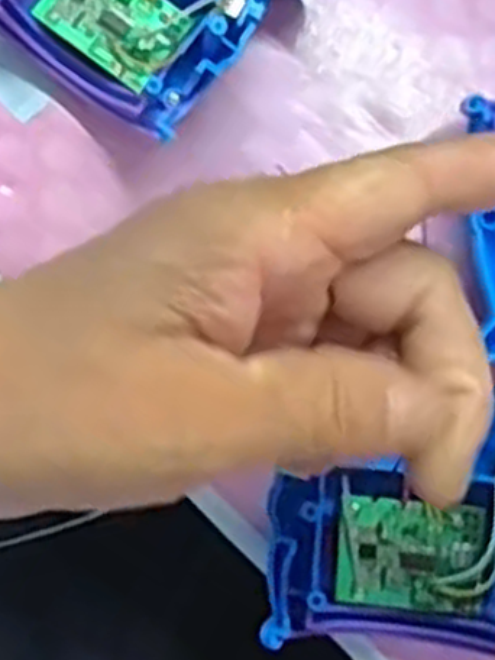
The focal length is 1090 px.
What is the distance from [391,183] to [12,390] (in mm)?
90

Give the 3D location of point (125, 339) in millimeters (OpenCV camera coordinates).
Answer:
(-24, 2, 215)

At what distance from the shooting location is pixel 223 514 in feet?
1.094

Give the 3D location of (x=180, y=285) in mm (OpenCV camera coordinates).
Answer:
(-14, -9, 218)

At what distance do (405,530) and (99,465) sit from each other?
0.142 meters

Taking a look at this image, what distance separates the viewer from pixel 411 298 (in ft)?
0.820

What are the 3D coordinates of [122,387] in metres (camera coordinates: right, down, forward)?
(-0.024, 0.011, 0.212)

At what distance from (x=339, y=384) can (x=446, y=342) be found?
0.116ft

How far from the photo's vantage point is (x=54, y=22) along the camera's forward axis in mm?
329

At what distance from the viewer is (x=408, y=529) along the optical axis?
1.081 ft

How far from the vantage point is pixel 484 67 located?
0.366 meters

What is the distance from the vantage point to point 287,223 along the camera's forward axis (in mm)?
225

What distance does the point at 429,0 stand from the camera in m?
0.367

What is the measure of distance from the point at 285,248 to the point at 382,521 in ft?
0.430

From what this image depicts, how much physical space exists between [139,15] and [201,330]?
150 mm

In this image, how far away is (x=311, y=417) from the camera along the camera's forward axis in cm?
22.3

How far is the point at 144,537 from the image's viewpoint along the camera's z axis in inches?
18.21

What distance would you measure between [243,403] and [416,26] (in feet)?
0.652
